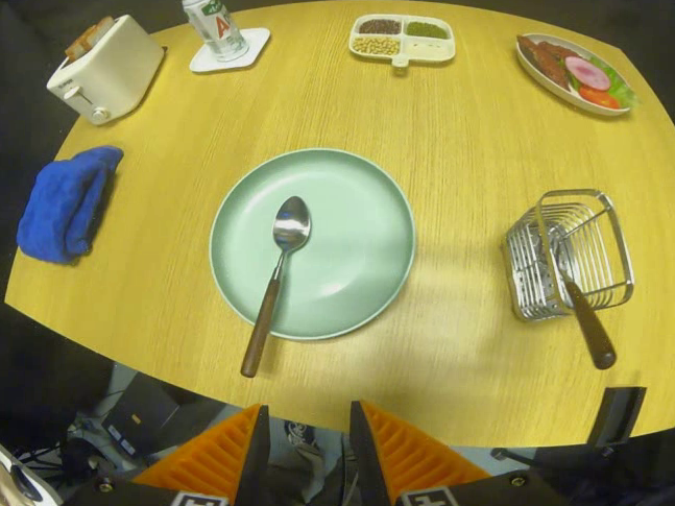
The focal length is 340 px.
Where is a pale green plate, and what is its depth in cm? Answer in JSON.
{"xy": [355, 246], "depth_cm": 33.5}
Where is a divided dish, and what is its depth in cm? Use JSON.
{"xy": [403, 39], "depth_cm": 38.4}
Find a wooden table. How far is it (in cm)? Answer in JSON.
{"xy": [459, 158], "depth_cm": 33.0}
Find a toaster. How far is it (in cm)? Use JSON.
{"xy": [106, 69], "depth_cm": 39.5}
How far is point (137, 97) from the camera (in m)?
0.488
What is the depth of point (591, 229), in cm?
25.9
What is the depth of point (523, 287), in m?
0.260
